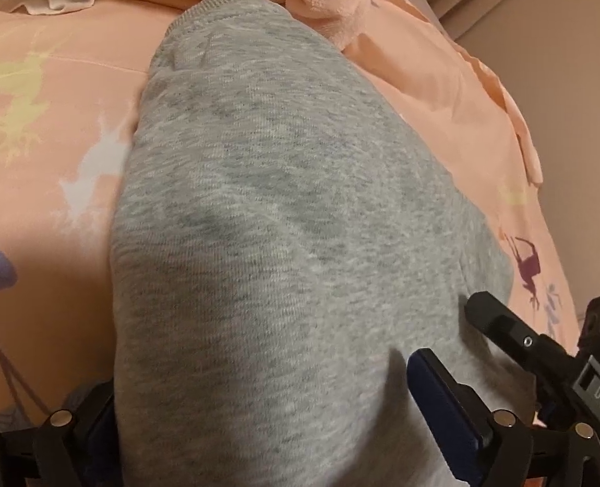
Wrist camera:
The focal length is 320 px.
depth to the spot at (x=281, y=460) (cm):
7
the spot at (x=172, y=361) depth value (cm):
7
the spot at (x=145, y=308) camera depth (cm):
7
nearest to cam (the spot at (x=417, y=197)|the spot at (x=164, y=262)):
spot at (x=164, y=262)
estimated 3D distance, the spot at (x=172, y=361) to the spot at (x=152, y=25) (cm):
22
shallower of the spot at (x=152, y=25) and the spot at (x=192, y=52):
spot at (x=192, y=52)
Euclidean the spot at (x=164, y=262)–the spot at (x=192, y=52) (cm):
8
